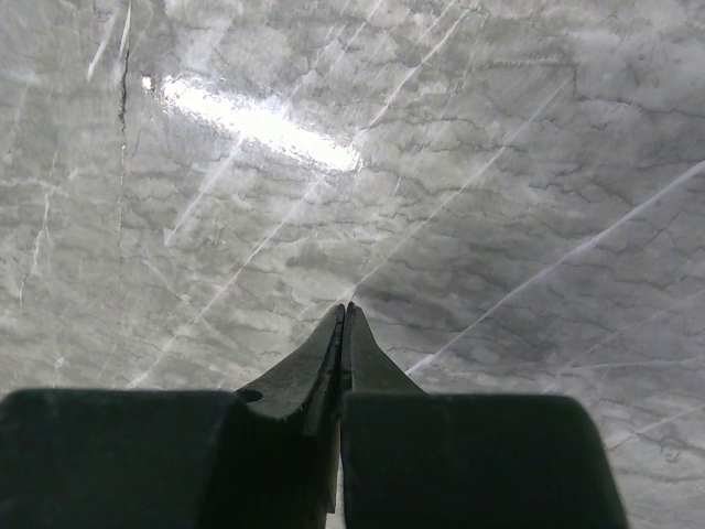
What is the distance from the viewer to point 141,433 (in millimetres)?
32

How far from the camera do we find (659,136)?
116 millimetres

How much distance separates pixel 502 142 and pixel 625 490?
0.15 meters

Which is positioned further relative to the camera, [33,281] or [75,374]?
[75,374]

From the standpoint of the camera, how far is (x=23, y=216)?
0.18 metres

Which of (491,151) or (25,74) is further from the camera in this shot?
(25,74)

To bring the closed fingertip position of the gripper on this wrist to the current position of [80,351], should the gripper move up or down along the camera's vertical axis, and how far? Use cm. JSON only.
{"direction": "down", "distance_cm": 2.6}

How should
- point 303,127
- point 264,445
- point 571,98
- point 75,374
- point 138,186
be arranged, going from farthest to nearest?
point 75,374, point 138,186, point 303,127, point 571,98, point 264,445

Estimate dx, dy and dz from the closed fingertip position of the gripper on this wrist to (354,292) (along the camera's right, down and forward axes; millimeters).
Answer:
(3, -7, 12)

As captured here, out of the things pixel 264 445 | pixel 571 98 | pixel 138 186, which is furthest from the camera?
pixel 138 186

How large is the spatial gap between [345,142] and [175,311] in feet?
0.35

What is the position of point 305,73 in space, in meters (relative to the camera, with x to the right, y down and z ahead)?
(-0.017, -0.057, 0.130)

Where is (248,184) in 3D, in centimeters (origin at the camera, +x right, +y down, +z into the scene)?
(-4.0, -2.7, 15.2)

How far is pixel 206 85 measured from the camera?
5.48 inches

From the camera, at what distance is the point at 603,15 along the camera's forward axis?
0.353ft

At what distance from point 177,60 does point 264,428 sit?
13.4 centimetres

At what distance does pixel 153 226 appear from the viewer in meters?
0.17

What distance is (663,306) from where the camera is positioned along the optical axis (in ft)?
0.45

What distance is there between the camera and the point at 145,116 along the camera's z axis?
149mm

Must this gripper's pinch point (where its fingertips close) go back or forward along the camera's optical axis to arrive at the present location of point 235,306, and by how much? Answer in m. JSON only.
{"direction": "forward", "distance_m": 0.029}

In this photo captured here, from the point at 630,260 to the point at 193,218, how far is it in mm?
151

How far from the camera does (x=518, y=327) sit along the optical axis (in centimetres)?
15.2

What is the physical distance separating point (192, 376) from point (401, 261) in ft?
0.39

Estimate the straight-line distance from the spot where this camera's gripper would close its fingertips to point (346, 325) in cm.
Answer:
2.6

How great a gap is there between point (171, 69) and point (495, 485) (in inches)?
6.00

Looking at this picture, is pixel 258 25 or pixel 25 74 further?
pixel 25 74

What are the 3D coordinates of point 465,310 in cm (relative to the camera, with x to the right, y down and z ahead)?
(3.7, 1.7, 15.4)
